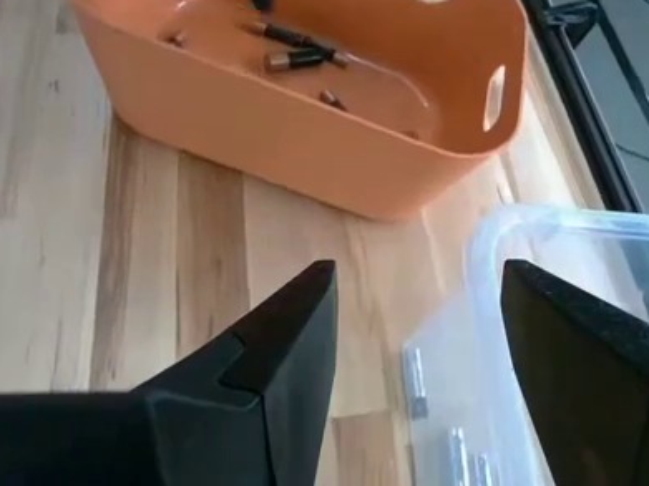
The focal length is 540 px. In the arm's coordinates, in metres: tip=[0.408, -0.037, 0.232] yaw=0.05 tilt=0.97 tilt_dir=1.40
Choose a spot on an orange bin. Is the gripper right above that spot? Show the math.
Orange bin: at (375, 155)
Going straight down, the gripper lands at: (268, 446)
Gap right in the picture ≈ 0.033 m
Gap up in the picture ≈ 0.142 m
Picture right, in the arm's axes = (cos(yaw), sin(yaw)) = (cos(0.05), sin(0.05)) = (0.999, 0.050)
Picture up, in the arm's axes = (-sin(yaw), cos(yaw)) = (-0.050, 0.999)
Move = gap right * picture right + gap up * picture up = 0.033 * (0.999, 0.050) + 0.142 * (-0.050, 0.999) = (0.026, 0.144) m
Goal = tip + move = (0.408, -0.037) + (0.026, 0.144) = (0.434, 0.107) m
Length of the move = sqrt(0.026^2 + 0.144^2) = 0.146 m
Lined up (within 0.02 m)? 0.146 >= 0.02, so no
